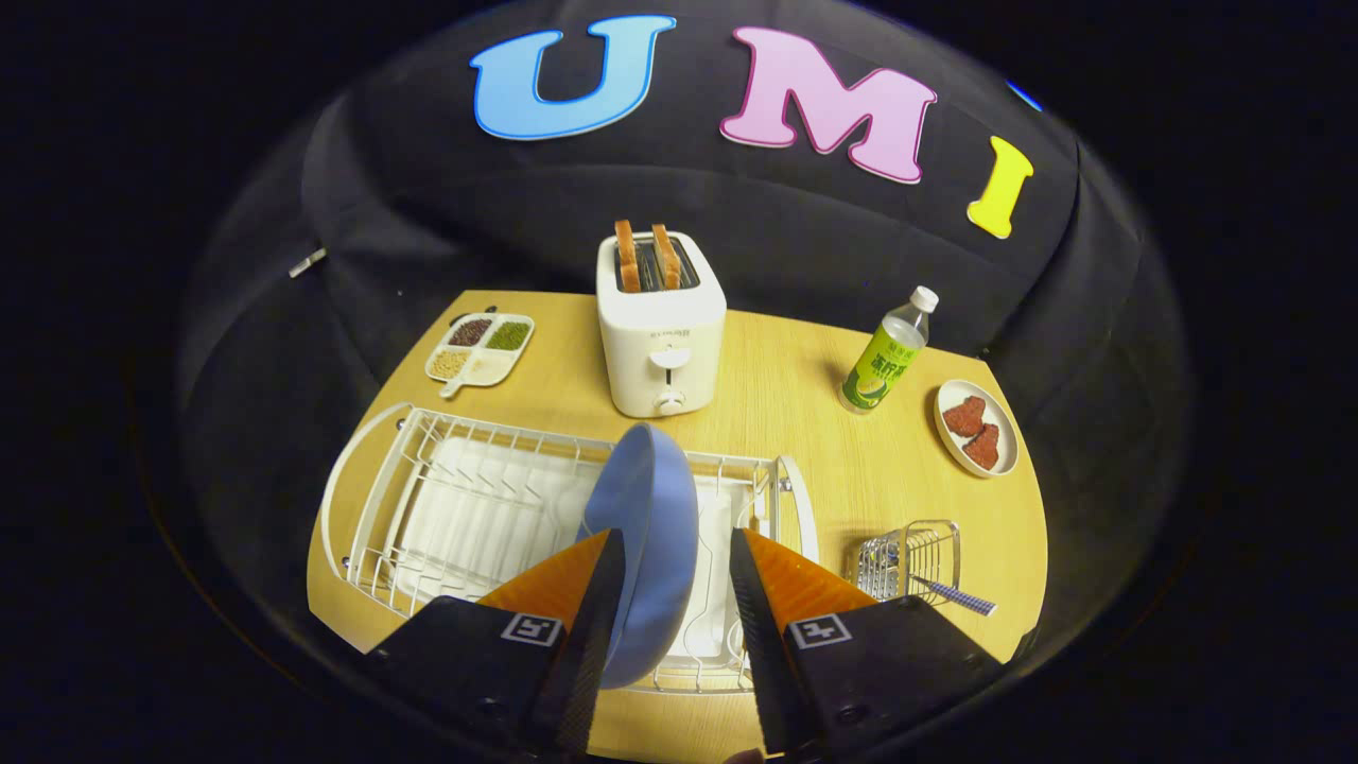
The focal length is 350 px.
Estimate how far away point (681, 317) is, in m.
0.299
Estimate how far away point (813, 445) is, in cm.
40.5
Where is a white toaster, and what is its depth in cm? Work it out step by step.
Pixel: (662, 325)
Edges: (600, 330), (723, 315)
Apparent size = sqrt((723 - 600)**2 + (330 - 315)**2) = 124 px
Physical size ~ 11.3 cm
Distance from the camera = focal length * physical size / apparent size = 350 * 11.3 / 124 = 31.9 cm
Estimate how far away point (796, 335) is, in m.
0.540
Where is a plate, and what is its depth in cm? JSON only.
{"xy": [955, 388], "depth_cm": 47.4}
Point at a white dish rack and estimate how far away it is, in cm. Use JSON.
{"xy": [483, 486], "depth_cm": 31.2}
